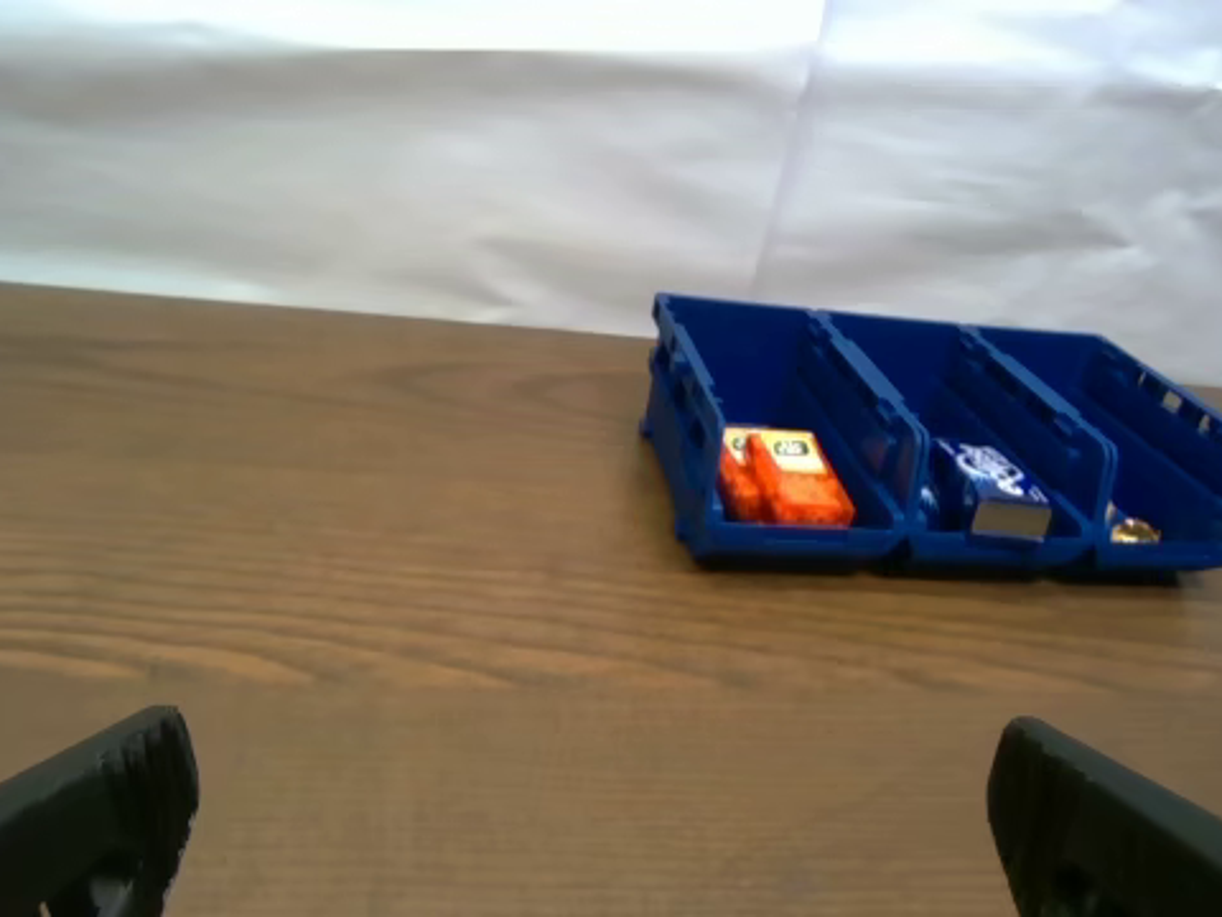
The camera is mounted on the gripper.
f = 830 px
Can the hand, opened 3 centimetres, get around the orange box at (800,487)? Reply YES or NO.
NO

